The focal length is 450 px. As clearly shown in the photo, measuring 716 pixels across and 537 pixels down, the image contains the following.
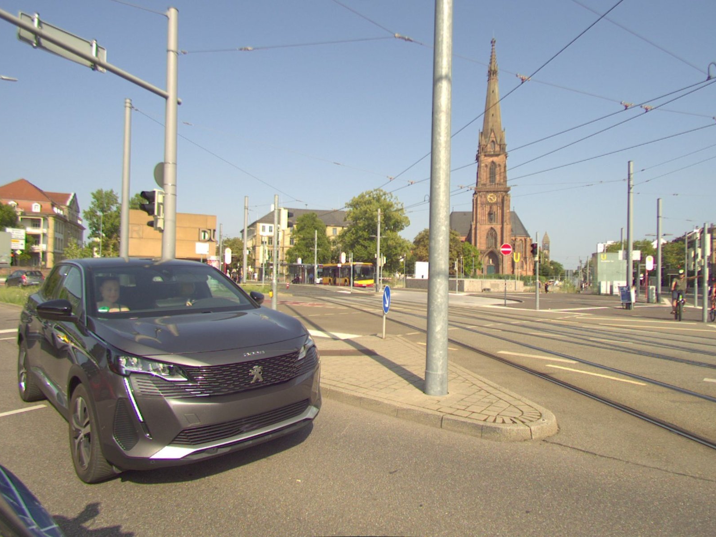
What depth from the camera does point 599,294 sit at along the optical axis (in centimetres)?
4420

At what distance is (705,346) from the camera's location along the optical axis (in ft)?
32.9

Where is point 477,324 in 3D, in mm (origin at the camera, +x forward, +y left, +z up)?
(14263, -3825, -1740)

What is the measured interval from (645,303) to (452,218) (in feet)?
109

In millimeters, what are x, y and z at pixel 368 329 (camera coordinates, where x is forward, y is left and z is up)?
(12702, -283, -1677)

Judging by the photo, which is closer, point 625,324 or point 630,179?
point 625,324

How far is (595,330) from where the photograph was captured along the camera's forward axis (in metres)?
12.9

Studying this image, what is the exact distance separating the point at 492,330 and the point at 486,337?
63.9 inches

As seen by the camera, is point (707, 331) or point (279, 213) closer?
point (279, 213)

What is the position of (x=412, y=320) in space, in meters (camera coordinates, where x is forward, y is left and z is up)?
(15.41, -1.89, -1.73)

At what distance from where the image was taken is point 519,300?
1358 inches

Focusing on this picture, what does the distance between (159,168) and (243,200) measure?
80.9 ft

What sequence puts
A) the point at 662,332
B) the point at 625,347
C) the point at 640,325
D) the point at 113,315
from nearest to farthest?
the point at 113,315
the point at 625,347
the point at 662,332
the point at 640,325

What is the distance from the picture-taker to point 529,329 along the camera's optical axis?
13087 mm

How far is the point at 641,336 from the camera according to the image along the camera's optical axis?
11.7 metres

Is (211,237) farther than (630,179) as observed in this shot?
Yes

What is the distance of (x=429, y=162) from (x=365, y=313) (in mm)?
13528

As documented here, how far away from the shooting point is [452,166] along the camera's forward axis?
16.3ft

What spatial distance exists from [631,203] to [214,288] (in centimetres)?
2482

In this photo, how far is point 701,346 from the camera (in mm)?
10063

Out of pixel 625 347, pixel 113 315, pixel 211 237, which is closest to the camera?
pixel 113 315

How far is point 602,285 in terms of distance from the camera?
143ft

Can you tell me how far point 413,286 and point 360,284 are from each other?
384 inches
